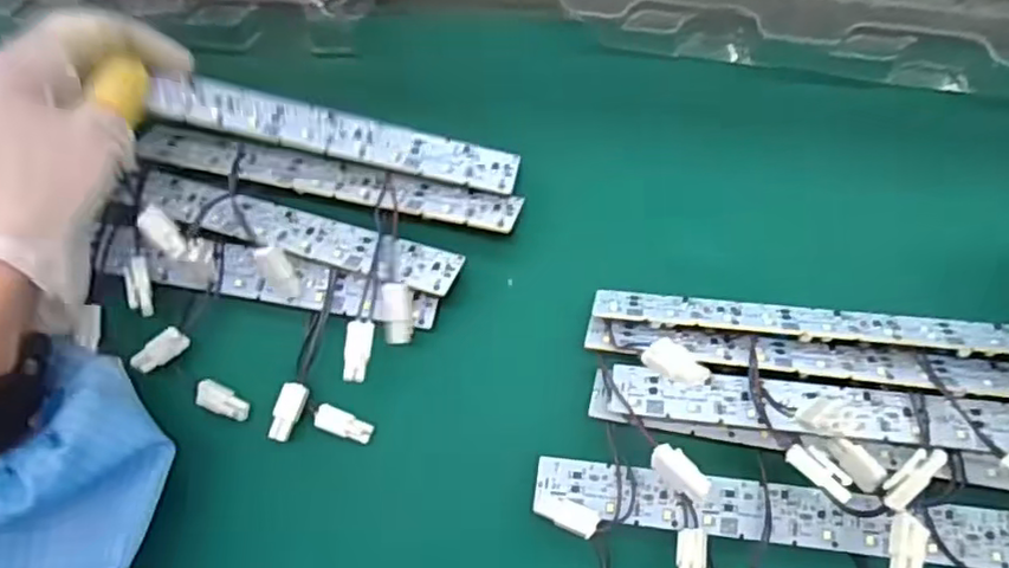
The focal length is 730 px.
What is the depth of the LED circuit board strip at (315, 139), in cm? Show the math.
Edge pixels: (151, 89), (516, 179)
Physical size: about 17.2 cm
Apparent size = sqrt((516 - 151)^2 + (179 - 89)^2) = 376 px
Depth = focal length * physical size / apparent size = 730 * 17.2 / 376 = 33.4 cm
